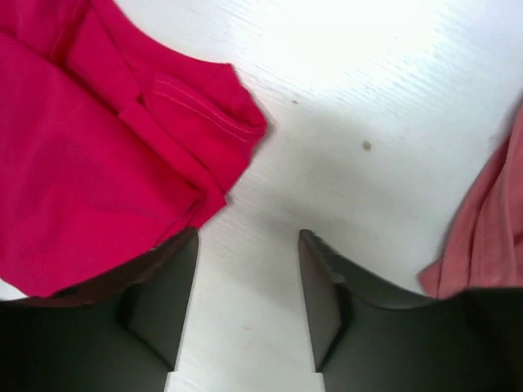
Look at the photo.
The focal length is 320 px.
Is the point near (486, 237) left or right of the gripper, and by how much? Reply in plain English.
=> Estimate: 6 inches right.
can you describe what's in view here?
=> a bright pinkish-red piece of fabric lies folded on a white surface at the upper left, and a duller pink fabric shows at the right edge. two dark gripper fingers reach in from the bottom, and there are a couple of small dark specks on the surface.
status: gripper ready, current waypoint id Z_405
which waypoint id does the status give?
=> Z_405
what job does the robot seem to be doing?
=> handling or folding cloth, by the look of it
